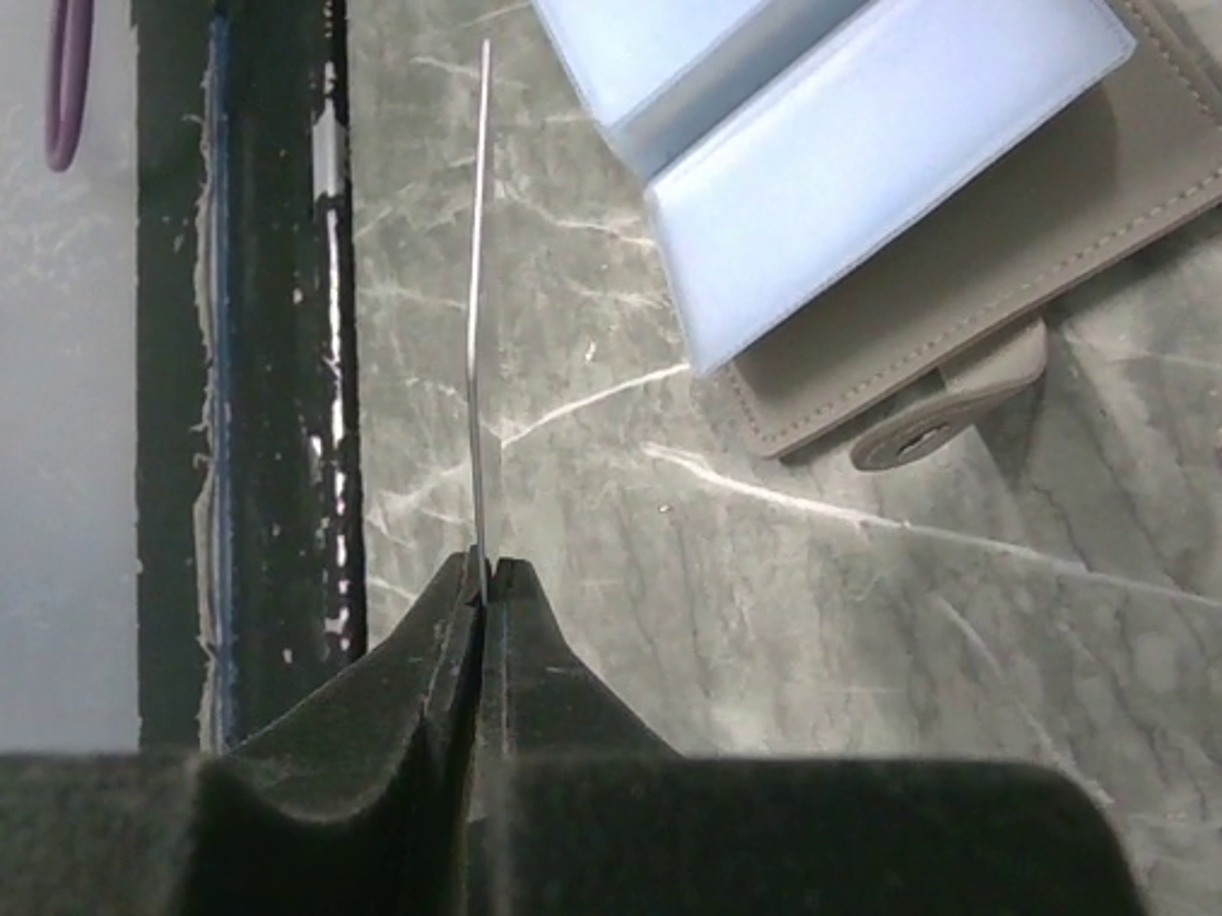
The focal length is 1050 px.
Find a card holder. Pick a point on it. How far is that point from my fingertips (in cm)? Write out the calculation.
Where the fingertips would meet: pixel (487, 584), depth ≈ 14.9 cm
Card holder: pixel (917, 343), depth ≈ 20.8 cm
Forward = object depth − fingertip depth = 20.8 − 14.9 = 5.9 cm
Right of the fingertips ≈ 8.3 cm
Down from the fingertips ≈ -4.1 cm
Total distance = √(forward² + right² + down²) = √(5.9² + 8.3² + (-4.1)²) = 11.0 cm
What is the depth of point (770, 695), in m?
0.227
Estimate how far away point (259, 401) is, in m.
0.359
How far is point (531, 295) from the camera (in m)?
0.283
